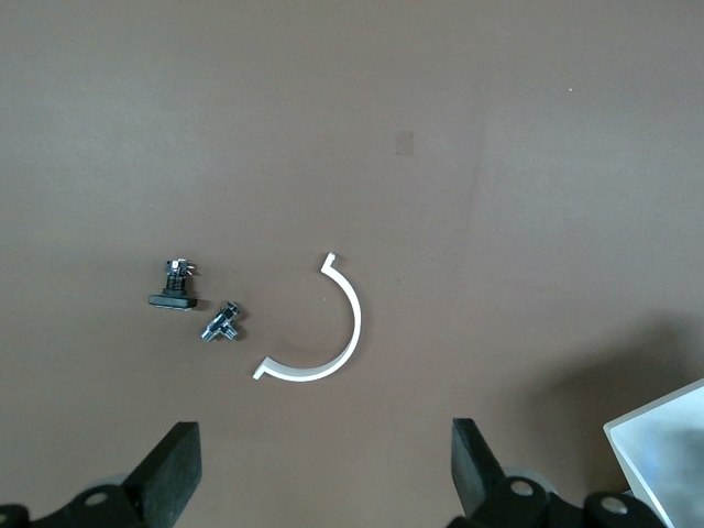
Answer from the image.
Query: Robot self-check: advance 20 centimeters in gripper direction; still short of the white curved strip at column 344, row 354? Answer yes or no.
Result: Yes.
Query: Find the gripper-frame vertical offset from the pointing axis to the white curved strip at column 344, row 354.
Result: Down: 8.4 centimeters.
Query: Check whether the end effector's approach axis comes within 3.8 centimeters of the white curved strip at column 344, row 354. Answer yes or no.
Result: No.
